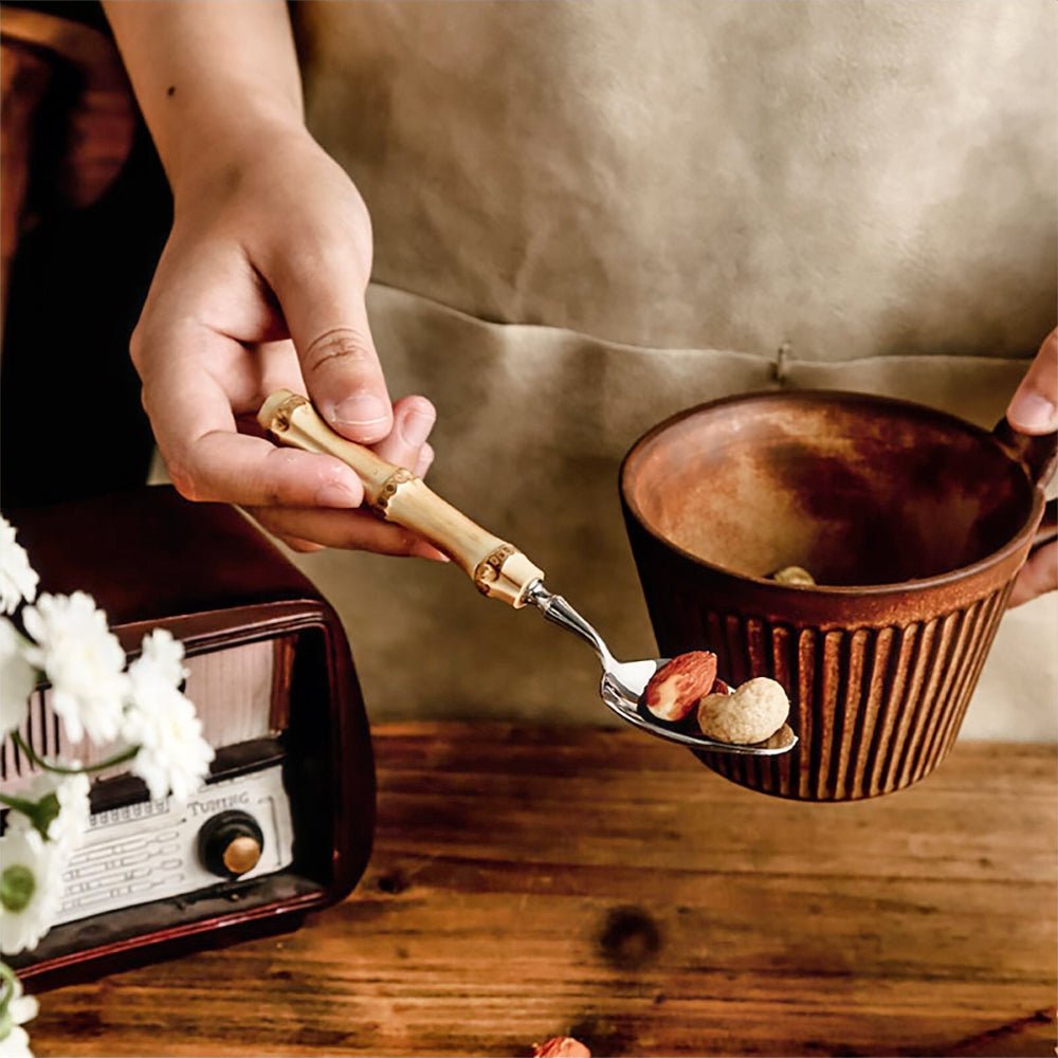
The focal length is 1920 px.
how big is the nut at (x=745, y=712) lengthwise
close to 2.2 centimeters
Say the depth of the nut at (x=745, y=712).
Close to 45.4 centimeters.
